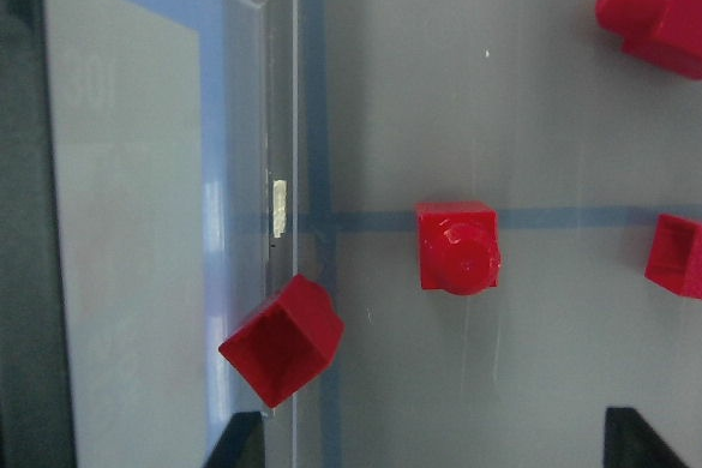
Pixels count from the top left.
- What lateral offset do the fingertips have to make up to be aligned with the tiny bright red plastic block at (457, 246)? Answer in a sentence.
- The lateral shift required before the jaws line up with the tiny bright red plastic block at (457, 246) is 1.4 cm to the right.
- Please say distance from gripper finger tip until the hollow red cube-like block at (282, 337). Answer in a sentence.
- The hollow red cube-like block at (282, 337) is located 7.5 cm from the end effector's fingertips.
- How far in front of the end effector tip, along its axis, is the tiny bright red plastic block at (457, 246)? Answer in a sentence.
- Depth-wise, along the approach, the tiny bright red plastic block at (457, 246) lies in front of the fingers by 5.3 cm.
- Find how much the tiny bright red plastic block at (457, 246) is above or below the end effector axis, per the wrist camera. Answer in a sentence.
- In the gripper frame, the vertical correction needed to align with the tiny bright red plastic block at (457, 246) is 4.3 cm up.
